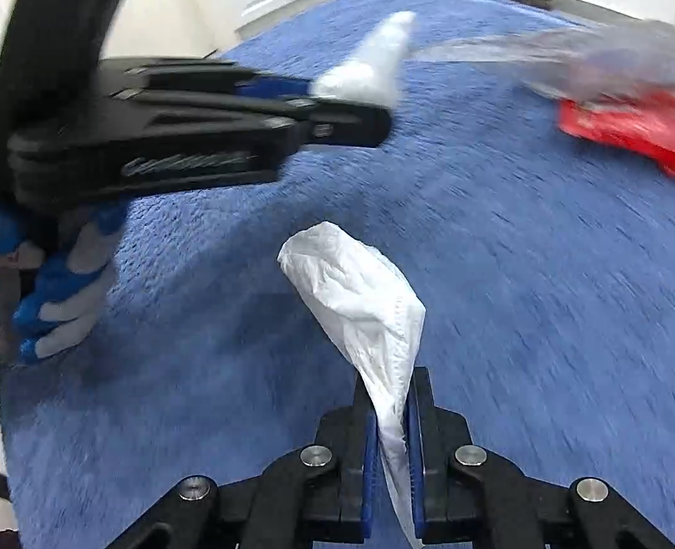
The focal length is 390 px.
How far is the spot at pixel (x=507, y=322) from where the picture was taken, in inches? The depth is 6.2 inches.
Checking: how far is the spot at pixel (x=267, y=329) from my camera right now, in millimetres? It's roughly 187 millimetres from the lens.
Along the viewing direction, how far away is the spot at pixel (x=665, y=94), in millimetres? The camera is 149 millimetres from the spot at pixel (x=665, y=94).
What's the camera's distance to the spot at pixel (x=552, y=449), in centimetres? Close to 12.2 centimetres.
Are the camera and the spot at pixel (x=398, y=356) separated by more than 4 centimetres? Yes.
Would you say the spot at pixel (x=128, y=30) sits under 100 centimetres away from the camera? No.
